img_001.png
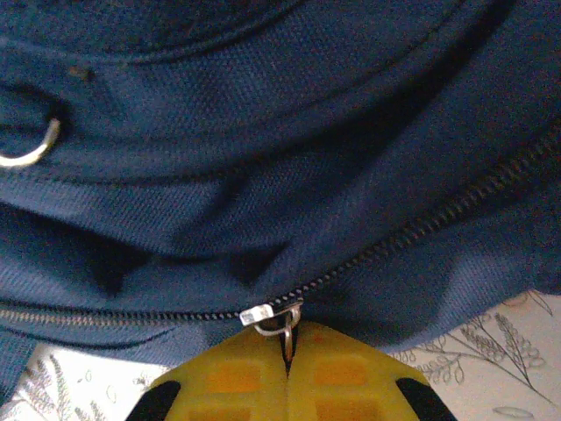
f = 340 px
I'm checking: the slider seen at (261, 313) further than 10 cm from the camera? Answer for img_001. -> nope
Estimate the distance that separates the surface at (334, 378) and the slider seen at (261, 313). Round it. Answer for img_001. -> Somewhere around 2 cm.
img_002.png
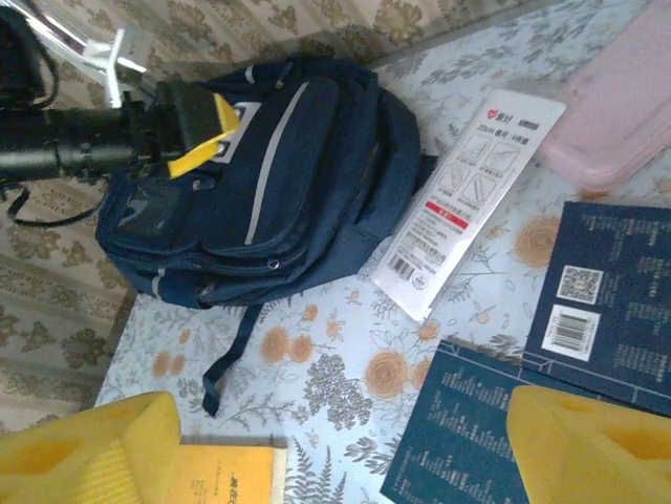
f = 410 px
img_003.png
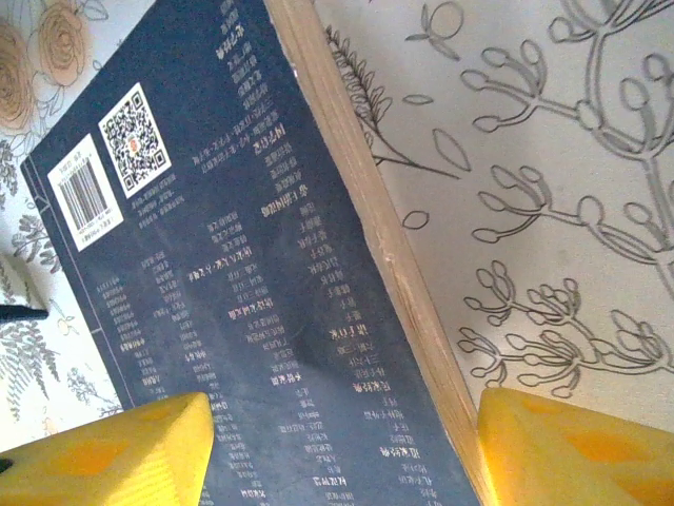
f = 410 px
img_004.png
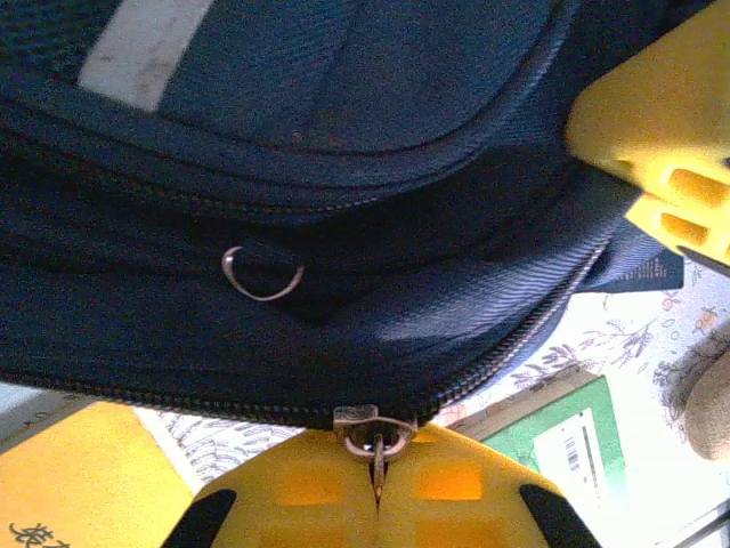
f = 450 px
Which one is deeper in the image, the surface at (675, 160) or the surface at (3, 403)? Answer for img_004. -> the surface at (3, 403)
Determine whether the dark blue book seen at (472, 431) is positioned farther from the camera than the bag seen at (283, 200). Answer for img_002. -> nope
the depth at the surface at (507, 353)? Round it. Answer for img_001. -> Its depth is about 11 cm.
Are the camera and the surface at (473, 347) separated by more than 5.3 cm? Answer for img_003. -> yep
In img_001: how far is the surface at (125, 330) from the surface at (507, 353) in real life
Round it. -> Straight line: 12 cm.
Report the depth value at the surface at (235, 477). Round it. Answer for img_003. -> The camera is 13 cm from the surface at (235, 477).
